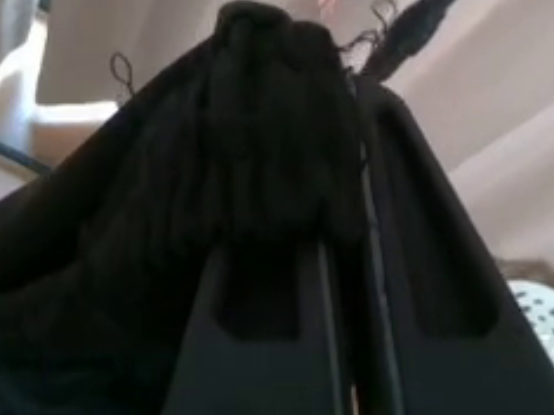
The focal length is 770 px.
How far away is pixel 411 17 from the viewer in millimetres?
605

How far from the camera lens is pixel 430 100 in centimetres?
106.2

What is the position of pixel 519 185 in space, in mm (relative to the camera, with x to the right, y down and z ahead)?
(354, -34, 1113)

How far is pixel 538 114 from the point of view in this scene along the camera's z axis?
930 millimetres

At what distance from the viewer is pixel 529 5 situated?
86.2 centimetres

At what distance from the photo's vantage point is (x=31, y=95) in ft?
4.47

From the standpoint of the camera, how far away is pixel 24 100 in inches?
53.35

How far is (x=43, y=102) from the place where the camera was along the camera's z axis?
1314 mm

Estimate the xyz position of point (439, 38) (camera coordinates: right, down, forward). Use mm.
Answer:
(210, -216, 965)

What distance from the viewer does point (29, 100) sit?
53.48 inches

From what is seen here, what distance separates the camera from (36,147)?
1334 millimetres

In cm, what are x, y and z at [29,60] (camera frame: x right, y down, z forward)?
(-45.4, -27.1, 138.0)
